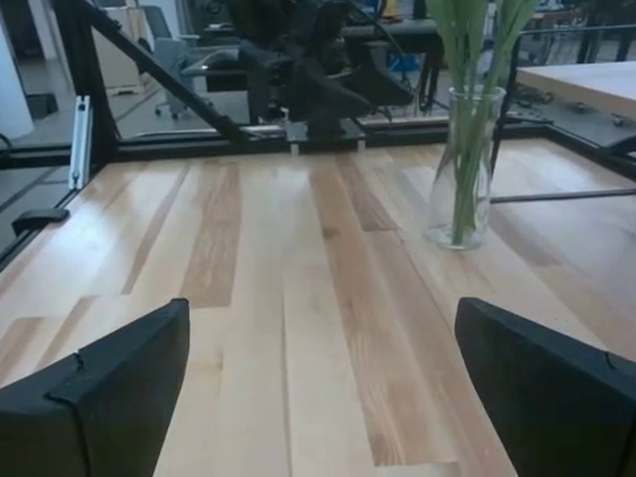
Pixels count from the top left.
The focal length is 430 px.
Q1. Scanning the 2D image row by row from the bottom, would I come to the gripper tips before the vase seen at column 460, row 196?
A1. yes

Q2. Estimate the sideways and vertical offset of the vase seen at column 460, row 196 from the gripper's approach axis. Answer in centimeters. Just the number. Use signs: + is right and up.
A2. 15.3, -4.6

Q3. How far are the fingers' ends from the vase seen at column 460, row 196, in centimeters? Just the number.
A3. 33.3

